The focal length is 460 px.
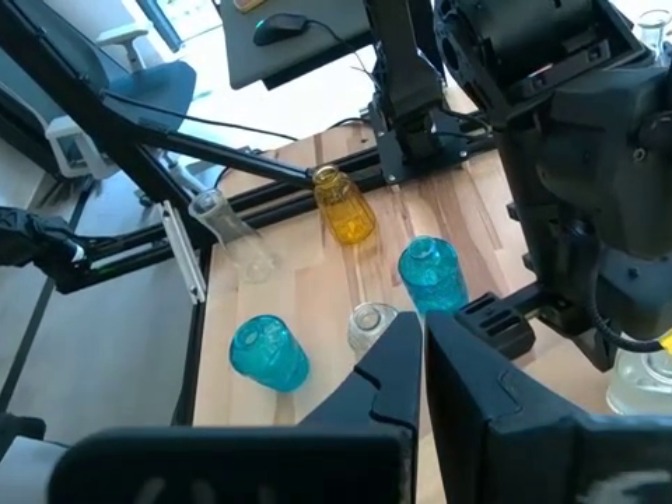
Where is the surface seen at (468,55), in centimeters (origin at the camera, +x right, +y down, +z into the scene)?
(6.8, -10.1, 22.6)

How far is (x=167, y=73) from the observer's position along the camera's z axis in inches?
80.01

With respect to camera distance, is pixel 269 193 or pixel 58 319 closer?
pixel 269 193

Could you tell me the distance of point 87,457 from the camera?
0.037 m

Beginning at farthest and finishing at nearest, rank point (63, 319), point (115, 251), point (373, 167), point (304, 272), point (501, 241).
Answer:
point (63, 319), point (115, 251), point (373, 167), point (304, 272), point (501, 241)

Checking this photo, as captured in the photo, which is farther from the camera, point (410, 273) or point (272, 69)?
point (272, 69)

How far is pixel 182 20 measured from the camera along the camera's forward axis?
136.48 inches

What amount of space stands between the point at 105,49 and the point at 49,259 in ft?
6.233

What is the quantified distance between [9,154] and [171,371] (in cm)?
203.7

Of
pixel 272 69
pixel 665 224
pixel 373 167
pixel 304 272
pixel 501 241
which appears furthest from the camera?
pixel 272 69

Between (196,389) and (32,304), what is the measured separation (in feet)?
7.272

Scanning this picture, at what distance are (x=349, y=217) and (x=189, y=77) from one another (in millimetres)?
1652

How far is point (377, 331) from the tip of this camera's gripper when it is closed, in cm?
33.2

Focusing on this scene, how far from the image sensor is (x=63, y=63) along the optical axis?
0.517 meters

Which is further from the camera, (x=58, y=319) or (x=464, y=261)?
(x=58, y=319)

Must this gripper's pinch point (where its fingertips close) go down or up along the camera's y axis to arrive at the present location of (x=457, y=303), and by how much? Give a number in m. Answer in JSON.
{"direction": "down", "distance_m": 0.038}

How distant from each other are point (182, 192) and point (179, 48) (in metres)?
3.207

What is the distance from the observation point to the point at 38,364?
2.071 meters

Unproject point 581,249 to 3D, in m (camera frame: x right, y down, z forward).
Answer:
(0.139, -0.001, 0.245)

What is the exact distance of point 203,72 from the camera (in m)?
2.974

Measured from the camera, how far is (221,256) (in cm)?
72.1

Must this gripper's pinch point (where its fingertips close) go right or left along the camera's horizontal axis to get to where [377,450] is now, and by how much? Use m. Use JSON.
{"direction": "left", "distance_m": 0.017}

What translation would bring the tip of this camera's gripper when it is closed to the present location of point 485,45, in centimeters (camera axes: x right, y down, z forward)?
(5.4, -12.2, 11.4)

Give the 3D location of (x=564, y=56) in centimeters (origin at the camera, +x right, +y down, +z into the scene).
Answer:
(11.7, -10.0, 22.1)

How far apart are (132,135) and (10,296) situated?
2.401 meters

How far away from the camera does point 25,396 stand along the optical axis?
1.977m

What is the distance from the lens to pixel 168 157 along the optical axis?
642 mm
